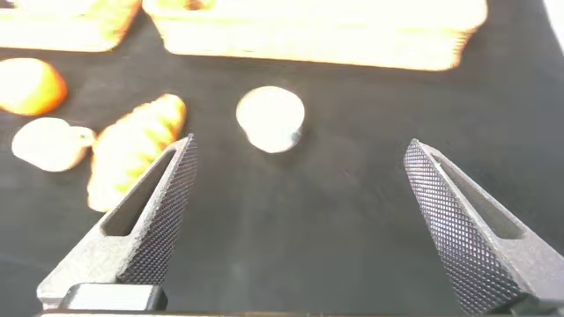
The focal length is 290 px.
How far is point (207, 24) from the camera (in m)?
0.360
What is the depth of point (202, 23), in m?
0.359
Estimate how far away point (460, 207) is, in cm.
9.2
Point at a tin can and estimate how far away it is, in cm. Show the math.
Position in the image: (270, 117)
Edges: (237, 119), (303, 119)
Size in pixels = 303 − 237 = 66 px
True size ≈ 7.0 cm
Distance = focal length × true size ÷ size in pixels = 290 × 7.0 ÷ 66 = 30.8 cm
